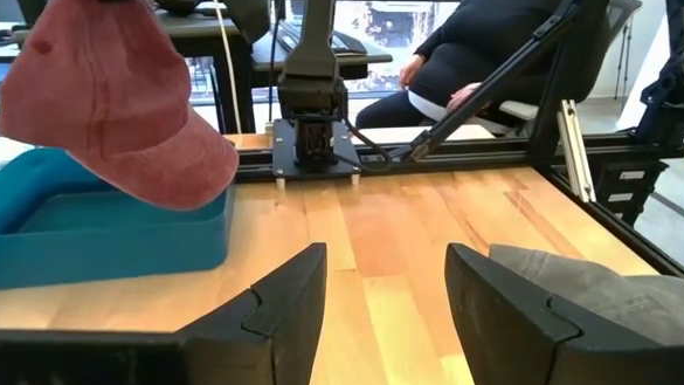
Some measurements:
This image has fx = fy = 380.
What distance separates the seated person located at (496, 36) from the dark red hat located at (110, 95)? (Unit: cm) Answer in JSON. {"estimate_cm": 95}
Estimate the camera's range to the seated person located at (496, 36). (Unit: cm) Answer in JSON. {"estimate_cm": 98}
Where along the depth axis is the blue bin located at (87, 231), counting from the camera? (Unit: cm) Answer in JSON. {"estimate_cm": 34}
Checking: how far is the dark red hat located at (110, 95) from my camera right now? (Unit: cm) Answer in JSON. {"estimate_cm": 30}
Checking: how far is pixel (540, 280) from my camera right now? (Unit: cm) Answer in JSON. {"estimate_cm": 32}
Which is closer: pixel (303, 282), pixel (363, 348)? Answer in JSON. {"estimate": "pixel (303, 282)"}
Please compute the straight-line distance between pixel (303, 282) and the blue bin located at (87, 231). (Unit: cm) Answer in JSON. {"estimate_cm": 34}
